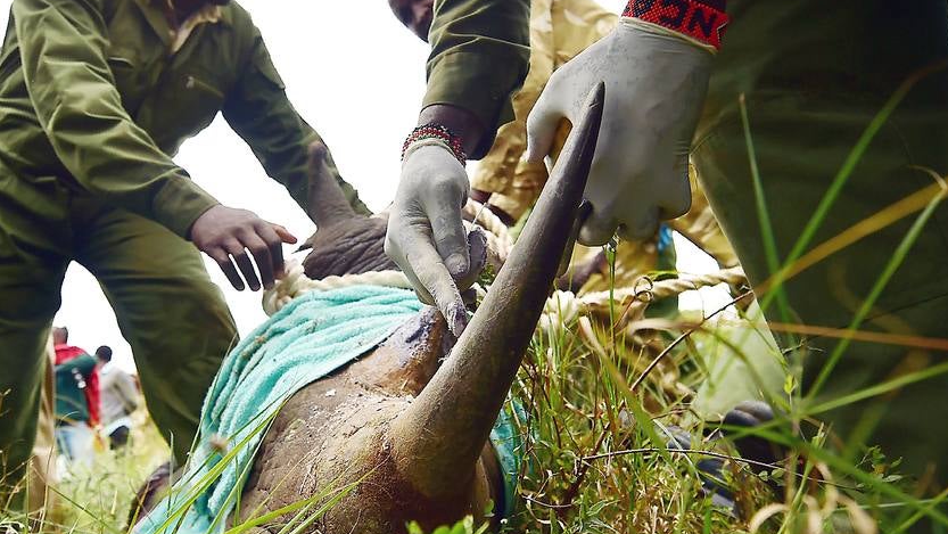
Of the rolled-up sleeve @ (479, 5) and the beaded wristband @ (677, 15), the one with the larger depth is the rolled-up sleeve.
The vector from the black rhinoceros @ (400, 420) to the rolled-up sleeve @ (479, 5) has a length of 55.4 cm.
